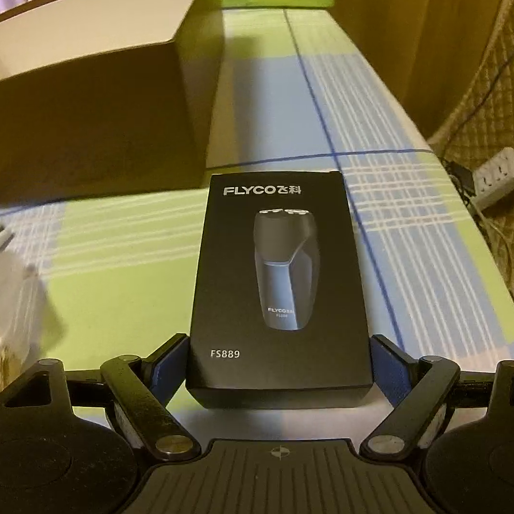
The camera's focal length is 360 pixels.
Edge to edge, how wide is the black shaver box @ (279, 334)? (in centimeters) approximately 7.1cm
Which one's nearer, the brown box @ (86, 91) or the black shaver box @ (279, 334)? the black shaver box
